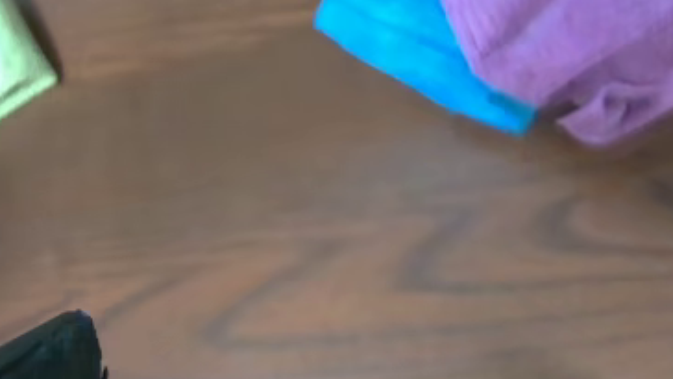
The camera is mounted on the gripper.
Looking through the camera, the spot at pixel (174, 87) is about 49.0cm away.
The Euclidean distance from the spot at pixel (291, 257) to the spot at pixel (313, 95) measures 12.4cm.
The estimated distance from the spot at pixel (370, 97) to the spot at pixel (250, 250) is 13.9cm.
